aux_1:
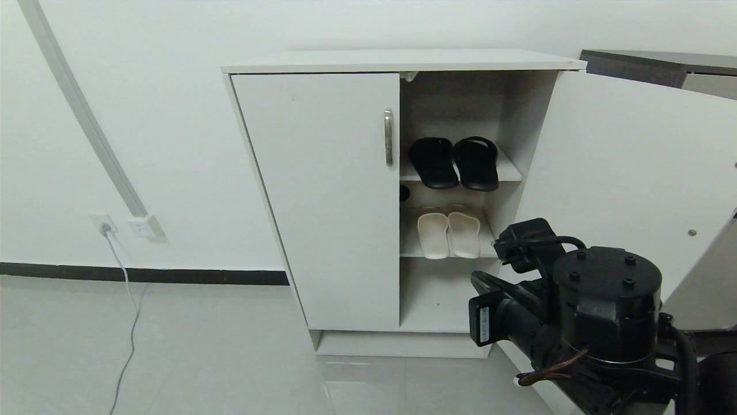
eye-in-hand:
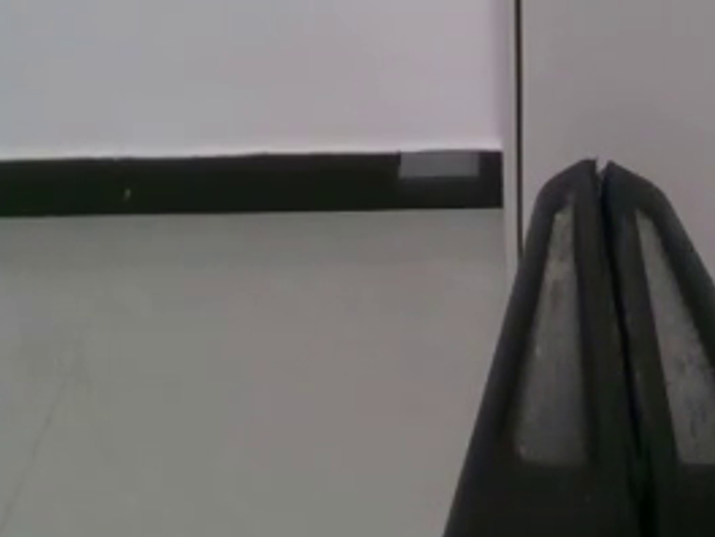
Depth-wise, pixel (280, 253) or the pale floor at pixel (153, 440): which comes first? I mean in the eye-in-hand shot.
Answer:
The pale floor at pixel (153, 440).
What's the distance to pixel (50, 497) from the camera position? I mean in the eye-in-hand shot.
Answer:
0.908 metres.
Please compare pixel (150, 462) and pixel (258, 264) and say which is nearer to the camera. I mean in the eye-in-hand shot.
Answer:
Pixel (150, 462).
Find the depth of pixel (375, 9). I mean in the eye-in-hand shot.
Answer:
0.953 metres.
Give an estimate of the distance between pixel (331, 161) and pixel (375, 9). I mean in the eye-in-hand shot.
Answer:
0.203 metres.
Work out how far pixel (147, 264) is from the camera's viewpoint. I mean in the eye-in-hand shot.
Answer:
1.110 metres.
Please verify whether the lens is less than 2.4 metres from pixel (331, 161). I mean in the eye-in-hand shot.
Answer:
Yes.
